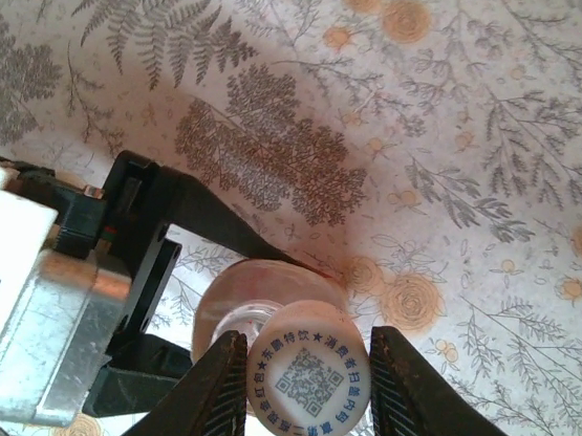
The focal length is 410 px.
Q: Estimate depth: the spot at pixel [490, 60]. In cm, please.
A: Its depth is about 31.2cm.
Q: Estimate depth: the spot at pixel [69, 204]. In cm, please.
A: Its depth is about 10.7cm.
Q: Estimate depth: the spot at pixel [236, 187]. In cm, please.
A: Its depth is about 31.4cm.
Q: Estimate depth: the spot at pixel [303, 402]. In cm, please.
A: Its depth is about 9.2cm.
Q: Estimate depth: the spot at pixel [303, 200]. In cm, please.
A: Its depth is about 31.0cm.
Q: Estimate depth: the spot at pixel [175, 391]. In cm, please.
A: Its depth is about 6.5cm.
